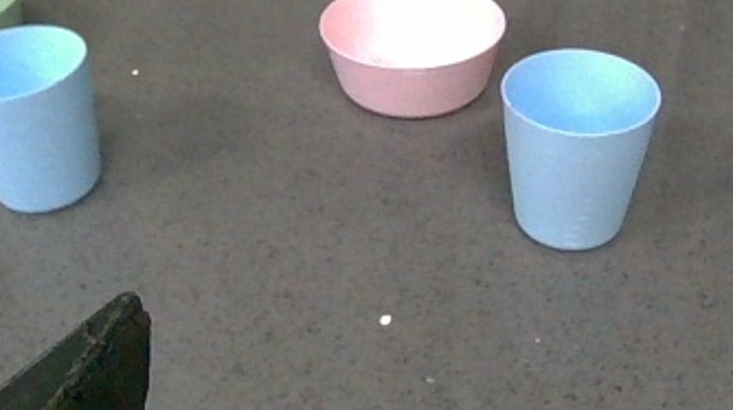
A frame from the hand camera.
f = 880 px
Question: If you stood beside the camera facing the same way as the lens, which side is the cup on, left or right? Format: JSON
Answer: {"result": "right"}

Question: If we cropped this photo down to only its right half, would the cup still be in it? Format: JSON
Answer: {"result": "yes"}

